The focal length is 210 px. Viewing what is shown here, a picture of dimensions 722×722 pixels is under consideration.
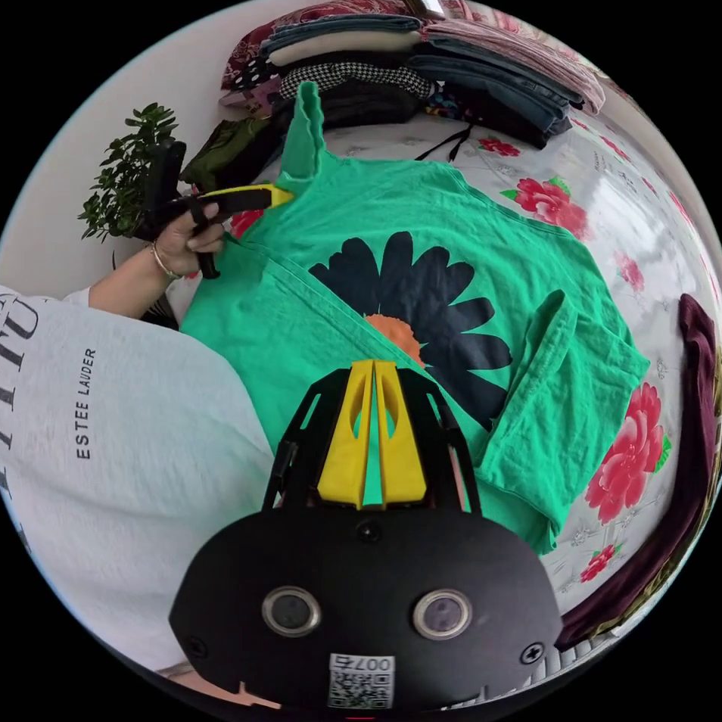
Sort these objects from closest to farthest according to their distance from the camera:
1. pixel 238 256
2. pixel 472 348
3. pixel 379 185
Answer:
pixel 472 348
pixel 379 185
pixel 238 256

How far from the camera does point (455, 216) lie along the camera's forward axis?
0.960ft

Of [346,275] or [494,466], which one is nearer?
[494,466]

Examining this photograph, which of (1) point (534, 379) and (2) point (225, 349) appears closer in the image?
(1) point (534, 379)

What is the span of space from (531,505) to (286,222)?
0.644m

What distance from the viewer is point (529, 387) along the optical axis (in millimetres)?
211

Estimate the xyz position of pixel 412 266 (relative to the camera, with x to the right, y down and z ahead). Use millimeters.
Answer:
(80, -147, 305)

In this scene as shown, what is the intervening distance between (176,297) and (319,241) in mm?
553

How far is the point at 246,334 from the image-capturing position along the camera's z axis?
1.192 feet

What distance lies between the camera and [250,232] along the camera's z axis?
1.369 ft

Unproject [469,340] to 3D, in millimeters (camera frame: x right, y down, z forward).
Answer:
(146, -28, 264)

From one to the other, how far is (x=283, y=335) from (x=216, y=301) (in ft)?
0.679

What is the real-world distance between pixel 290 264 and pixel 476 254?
321mm

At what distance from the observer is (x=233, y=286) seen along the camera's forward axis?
0.394 m

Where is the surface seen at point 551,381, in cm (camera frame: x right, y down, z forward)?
(25.5, 2.4, 21.5)

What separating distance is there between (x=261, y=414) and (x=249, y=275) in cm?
28.1

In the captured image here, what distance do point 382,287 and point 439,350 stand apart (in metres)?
0.130

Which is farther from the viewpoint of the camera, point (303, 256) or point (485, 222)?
point (303, 256)

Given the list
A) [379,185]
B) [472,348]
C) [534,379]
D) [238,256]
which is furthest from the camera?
[238,256]

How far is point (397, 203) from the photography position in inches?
12.84

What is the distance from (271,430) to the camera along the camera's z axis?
31.5cm

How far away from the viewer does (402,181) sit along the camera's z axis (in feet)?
1.066

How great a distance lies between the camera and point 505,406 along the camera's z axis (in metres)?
0.230
